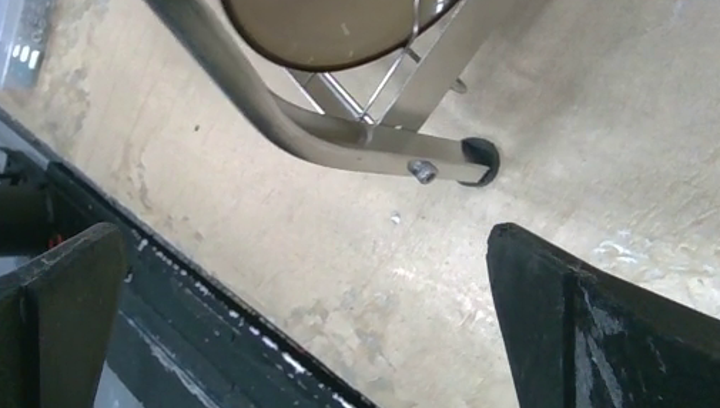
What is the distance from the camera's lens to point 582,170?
27.1cm

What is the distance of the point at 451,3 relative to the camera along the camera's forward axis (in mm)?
264

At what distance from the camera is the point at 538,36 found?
28.2 centimetres

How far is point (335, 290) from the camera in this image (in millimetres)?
352

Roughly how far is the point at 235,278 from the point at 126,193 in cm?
14.1

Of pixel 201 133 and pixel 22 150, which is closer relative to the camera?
pixel 201 133

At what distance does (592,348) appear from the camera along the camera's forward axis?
0.328 feet

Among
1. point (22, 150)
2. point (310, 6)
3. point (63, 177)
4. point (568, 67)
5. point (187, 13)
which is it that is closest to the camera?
point (187, 13)

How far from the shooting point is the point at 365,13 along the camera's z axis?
0.249m

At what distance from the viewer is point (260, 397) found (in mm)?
383

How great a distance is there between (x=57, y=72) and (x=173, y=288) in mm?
262

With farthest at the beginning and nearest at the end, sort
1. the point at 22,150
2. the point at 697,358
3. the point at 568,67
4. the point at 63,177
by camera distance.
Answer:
the point at 22,150 > the point at 63,177 > the point at 568,67 > the point at 697,358

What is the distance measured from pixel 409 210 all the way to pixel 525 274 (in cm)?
19.4

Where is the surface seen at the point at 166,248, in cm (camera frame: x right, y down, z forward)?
(-14.6, 3.4, 45.6)

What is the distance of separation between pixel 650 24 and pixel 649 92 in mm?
27

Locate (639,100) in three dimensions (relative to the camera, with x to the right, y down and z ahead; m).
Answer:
(0.112, -0.042, 0.257)

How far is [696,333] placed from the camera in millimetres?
86

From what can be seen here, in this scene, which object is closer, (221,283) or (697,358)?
(697,358)

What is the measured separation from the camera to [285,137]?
17.4cm

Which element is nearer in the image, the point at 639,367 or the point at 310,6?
the point at 639,367

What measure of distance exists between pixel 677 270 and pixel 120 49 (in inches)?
16.70

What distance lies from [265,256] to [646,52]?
0.776 feet

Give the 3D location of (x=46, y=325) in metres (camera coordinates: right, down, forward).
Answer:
(-0.054, 0.021, 0.103)
